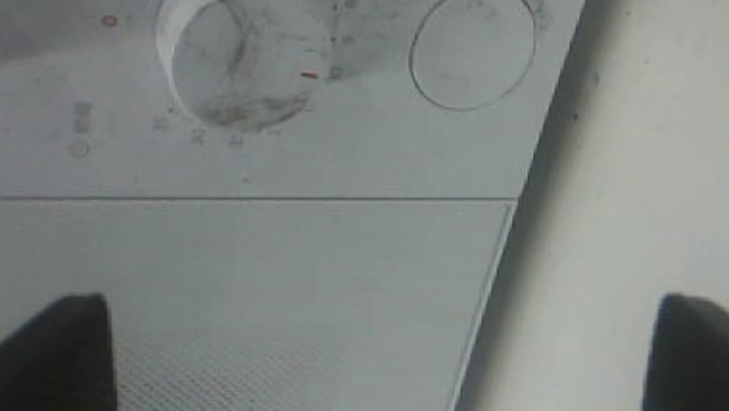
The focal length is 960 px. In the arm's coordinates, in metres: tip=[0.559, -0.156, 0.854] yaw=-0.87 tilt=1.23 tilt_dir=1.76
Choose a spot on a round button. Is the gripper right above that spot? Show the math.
Round button: pixel (474, 47)
Going straight down, the gripper lands: right of the image
Error right in the image ≈ -0.099 m
Error up in the image ≈ 0.064 m
Image right, in the arm's axes = (cos(yaw), sin(yaw)) = (cos(-0.87), sin(-0.87)) = (0.645, -0.764)
Image up, in the arm's axes = (-sin(yaw), cos(yaw)) = (0.764, 0.645)
Move = error right × image right + error up × image up = -0.099 × (0.645, -0.764) + 0.064 × (0.764, 0.645) = (-0.015, 0.117) m
New position = tip + move = (0.559, -0.156) + (-0.015, 0.117) = (0.544, -0.039) m
Length of the move = √((-0.015)² + 0.117²) = 0.118 m
Lined up (within 0.02 m)? 0.118 ≥ 0.02, so no
